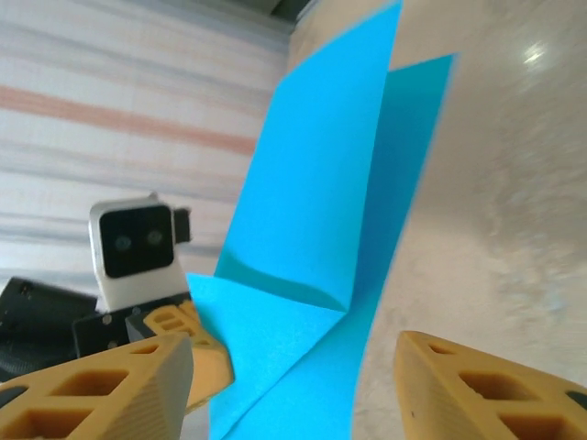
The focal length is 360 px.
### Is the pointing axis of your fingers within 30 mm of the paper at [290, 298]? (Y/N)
Y.

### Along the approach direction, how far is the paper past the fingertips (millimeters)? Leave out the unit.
34

